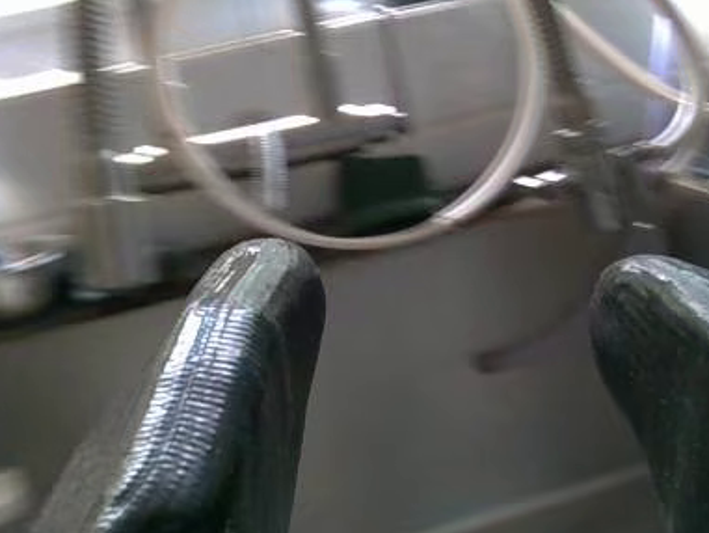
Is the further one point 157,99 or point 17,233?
point 17,233

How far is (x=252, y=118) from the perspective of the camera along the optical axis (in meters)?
0.497

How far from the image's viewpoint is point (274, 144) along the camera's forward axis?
43.3 cm

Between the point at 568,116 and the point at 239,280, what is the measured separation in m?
0.296

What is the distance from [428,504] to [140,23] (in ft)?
1.230

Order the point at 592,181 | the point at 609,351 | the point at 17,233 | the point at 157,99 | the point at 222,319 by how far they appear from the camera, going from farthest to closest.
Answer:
the point at 17,233 → the point at 157,99 → the point at 592,181 → the point at 609,351 → the point at 222,319

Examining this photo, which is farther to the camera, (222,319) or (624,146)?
(624,146)

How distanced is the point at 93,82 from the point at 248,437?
0.842ft

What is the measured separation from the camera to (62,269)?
0.480 m

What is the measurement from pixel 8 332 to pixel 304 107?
0.229m

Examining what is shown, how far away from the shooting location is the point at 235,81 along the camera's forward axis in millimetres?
492

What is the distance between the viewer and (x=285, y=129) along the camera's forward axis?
1.514ft

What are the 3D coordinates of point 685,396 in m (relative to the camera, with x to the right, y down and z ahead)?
(0.035, 0.014, 0.075)

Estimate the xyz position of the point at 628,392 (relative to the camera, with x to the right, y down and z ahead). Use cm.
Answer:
(3.5, 1.6, 9.3)

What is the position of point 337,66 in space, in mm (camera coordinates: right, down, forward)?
(-10, -129, 475)

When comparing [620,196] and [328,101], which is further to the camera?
[328,101]

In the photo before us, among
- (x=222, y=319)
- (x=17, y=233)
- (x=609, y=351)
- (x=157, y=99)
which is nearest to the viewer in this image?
(x=222, y=319)

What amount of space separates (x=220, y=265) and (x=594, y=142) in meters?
0.294

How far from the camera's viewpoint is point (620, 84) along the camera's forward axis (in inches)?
18.26

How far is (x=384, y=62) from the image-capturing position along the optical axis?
0.481 m

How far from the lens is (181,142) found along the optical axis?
0.449m

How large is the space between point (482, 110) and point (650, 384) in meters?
0.457

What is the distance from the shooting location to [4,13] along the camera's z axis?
1.820 ft
